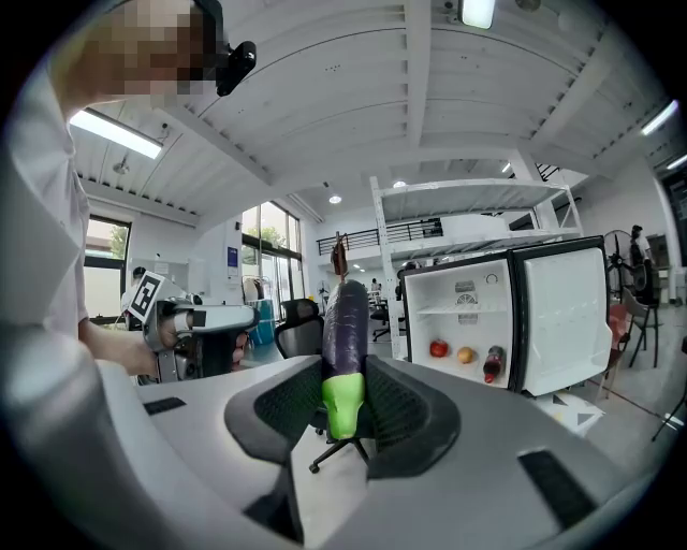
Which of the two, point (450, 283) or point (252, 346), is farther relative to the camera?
point (252, 346)

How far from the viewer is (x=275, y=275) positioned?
511.0 cm

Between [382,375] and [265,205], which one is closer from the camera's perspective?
[382,375]

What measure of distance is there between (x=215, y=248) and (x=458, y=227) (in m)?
6.554

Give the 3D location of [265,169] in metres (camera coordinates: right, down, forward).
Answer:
(-1.039, -1.424, 1.812)

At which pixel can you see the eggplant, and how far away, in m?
[347, 323], 0.109 m

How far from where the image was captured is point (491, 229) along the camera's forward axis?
3407 millimetres

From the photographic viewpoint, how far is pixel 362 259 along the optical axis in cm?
665.3

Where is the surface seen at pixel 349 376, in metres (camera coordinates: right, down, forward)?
(0.004, 0.065, 0.095)

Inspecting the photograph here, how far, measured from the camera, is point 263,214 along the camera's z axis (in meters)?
4.709

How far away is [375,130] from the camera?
56.42 inches

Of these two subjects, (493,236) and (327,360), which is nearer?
(327,360)

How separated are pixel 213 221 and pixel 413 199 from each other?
3183 millimetres

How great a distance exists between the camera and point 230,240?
10.751 feet

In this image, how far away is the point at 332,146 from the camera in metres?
1.619

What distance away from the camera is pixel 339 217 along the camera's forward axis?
22.553 feet

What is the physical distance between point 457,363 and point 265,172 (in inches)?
105.00

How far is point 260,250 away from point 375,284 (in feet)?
12.811
